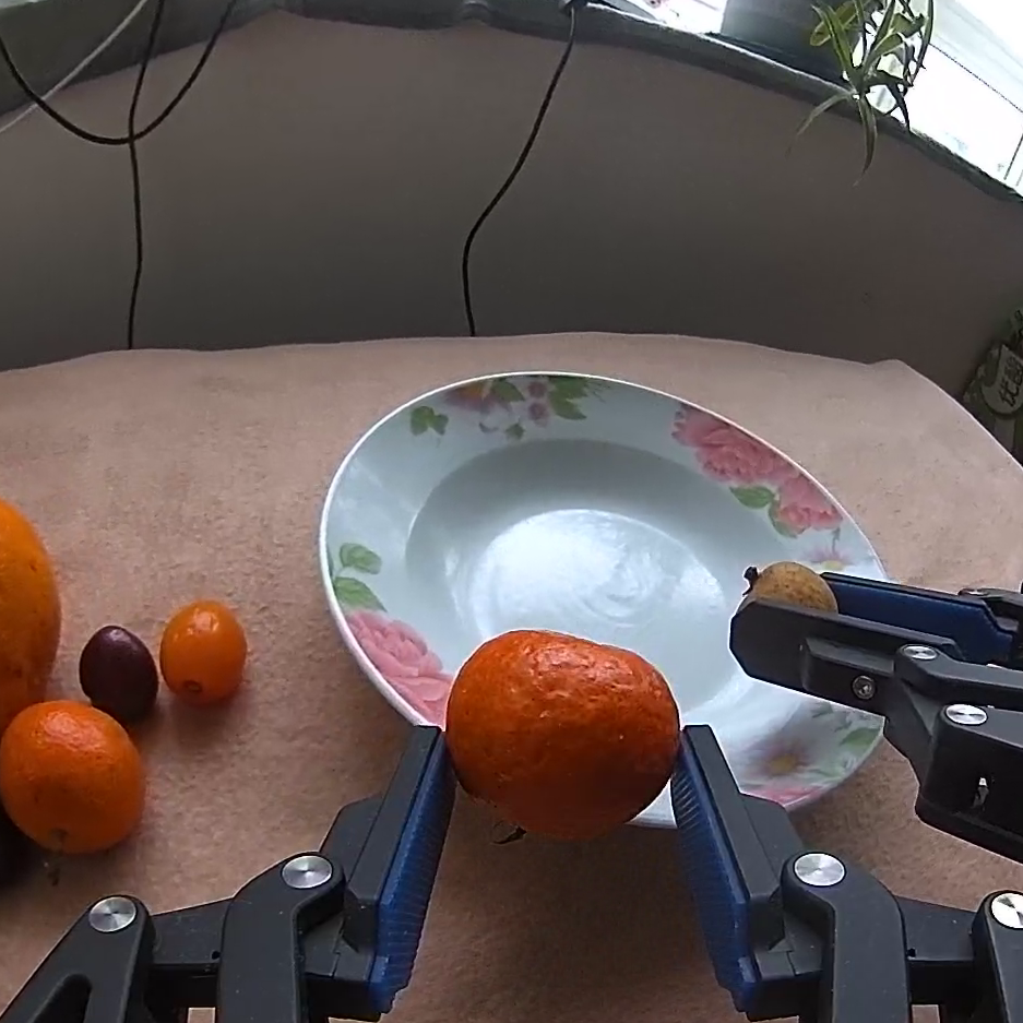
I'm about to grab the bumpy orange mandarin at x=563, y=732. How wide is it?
3.8 centimetres
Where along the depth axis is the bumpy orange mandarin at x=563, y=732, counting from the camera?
9.8 centimetres
